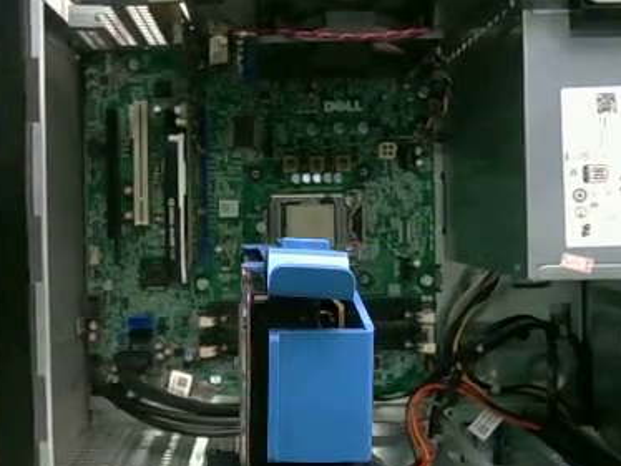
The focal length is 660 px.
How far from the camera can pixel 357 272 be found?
468mm

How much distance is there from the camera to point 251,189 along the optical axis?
1.510ft

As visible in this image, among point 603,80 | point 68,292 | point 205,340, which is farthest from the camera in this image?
point 205,340

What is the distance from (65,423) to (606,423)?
35.4 cm

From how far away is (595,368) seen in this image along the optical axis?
1.542 ft

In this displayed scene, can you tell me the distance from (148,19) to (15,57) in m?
0.106

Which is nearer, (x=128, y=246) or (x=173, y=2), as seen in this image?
(x=173, y=2)

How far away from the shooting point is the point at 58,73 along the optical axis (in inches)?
15.95

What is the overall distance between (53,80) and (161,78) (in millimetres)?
81

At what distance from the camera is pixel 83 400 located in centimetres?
45.0

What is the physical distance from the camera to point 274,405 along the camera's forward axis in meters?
0.124

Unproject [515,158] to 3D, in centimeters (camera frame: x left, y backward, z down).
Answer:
(-10.3, -34.1, -3.8)

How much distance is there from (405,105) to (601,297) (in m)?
0.187

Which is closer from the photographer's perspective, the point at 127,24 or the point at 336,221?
the point at 127,24

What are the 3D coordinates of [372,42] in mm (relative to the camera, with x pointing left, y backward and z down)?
(-31, -334, -97)

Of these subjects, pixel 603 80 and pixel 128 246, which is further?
pixel 128 246

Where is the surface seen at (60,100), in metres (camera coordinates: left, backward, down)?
(0.159, -0.404, -0.085)

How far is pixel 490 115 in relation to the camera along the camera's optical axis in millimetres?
380

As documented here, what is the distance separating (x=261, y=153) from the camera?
46.0 cm

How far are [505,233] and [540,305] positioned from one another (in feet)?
0.488

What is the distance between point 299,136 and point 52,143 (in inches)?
6.59

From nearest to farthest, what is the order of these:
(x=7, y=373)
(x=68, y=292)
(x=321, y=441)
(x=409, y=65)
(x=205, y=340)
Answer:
(x=321, y=441) → (x=7, y=373) → (x=409, y=65) → (x=68, y=292) → (x=205, y=340)

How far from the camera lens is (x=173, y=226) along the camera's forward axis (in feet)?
1.270
